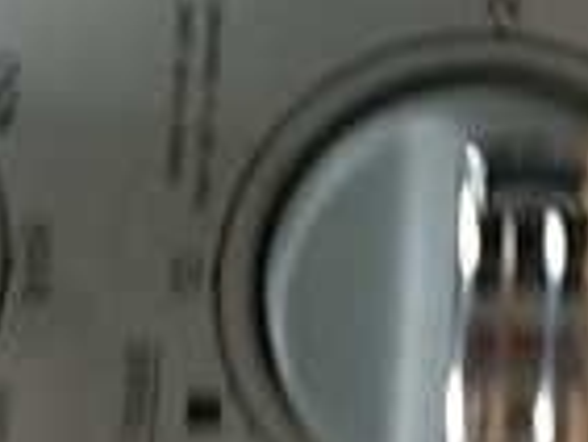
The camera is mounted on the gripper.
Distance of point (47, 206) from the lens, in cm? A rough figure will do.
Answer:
11
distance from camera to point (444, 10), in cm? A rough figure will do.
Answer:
10
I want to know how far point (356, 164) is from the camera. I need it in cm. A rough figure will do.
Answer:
10
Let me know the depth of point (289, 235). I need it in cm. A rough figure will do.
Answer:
11
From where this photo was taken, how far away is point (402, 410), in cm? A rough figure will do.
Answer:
10
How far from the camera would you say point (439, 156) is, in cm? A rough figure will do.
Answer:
10
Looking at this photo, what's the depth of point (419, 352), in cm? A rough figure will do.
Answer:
10
